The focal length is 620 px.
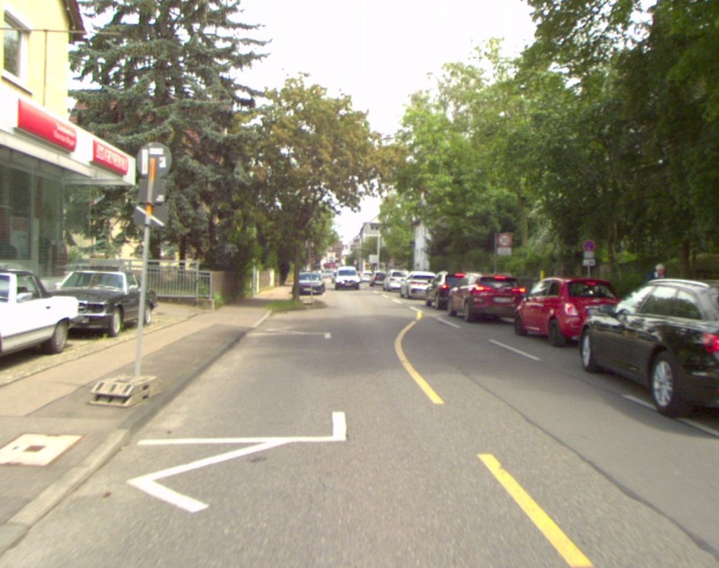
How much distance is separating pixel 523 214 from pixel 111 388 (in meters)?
34.8

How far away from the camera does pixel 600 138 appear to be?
893 inches

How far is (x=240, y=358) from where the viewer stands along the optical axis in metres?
11.8

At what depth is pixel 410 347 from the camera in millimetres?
12920

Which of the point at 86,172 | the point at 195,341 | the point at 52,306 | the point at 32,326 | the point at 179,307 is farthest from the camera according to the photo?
the point at 179,307

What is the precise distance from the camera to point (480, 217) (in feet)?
164

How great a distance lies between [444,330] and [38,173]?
10.6m

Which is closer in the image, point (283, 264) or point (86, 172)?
point (86, 172)

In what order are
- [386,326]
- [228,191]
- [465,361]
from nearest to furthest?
1. [465,361]
2. [386,326]
3. [228,191]

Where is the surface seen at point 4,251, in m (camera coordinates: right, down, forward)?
(-6.77, -0.61, 11.54)

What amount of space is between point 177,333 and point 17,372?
569 cm

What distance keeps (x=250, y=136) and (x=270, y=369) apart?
13.8m

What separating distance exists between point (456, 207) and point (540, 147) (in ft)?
94.2

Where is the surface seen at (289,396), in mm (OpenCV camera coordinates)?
(-954, 1500, 8213)

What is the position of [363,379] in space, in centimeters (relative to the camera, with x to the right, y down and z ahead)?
(4, 143, 930)

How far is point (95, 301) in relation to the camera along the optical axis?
11602 millimetres

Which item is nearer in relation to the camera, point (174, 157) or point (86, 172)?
point (86, 172)

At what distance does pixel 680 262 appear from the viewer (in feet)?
77.6

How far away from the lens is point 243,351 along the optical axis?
41.5 ft

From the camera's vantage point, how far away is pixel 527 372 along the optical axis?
998 centimetres

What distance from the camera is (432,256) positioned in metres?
60.6

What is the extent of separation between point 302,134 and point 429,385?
16206mm

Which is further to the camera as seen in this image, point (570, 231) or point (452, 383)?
point (570, 231)
